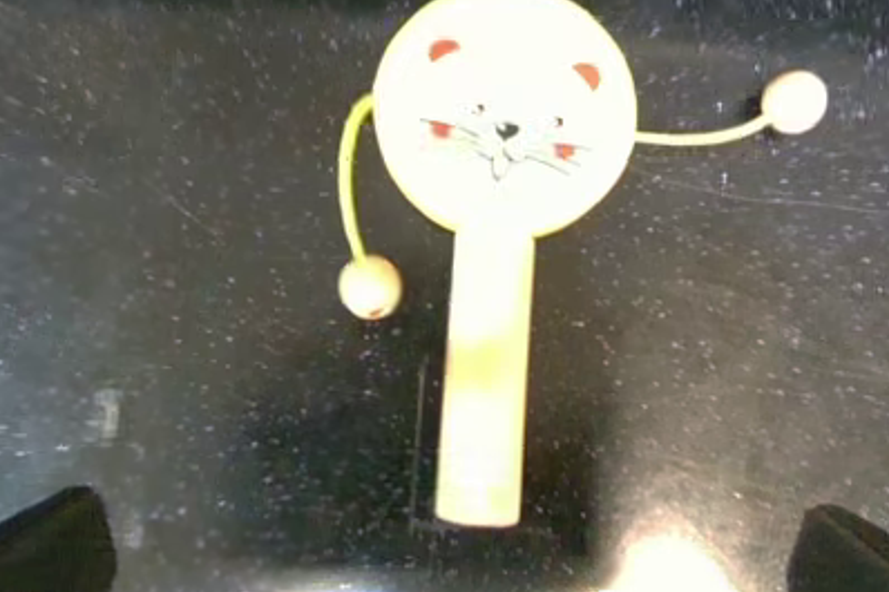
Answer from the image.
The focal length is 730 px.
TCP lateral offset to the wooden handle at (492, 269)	Right: 0.6cm
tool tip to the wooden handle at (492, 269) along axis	4.7cm
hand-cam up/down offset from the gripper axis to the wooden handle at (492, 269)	Up: 1.2cm
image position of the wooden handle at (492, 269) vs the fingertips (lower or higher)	Higher
